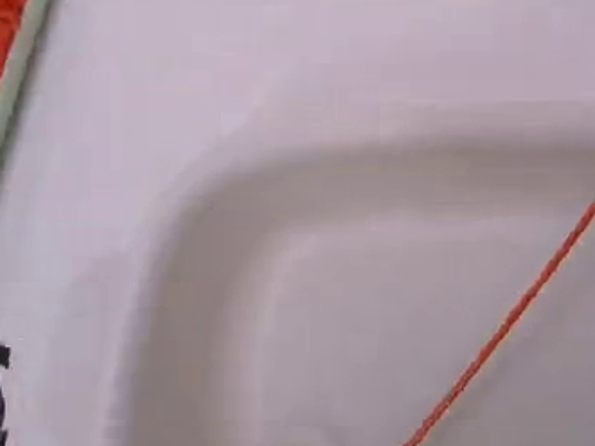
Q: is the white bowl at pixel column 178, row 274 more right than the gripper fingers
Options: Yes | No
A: No
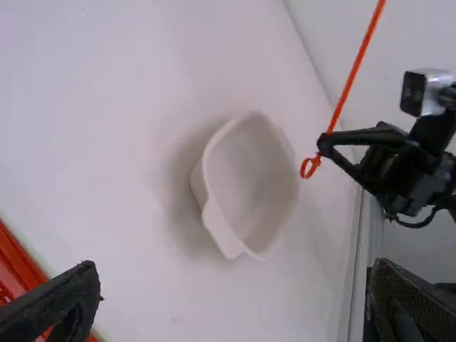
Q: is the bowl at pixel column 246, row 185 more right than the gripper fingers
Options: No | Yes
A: Yes
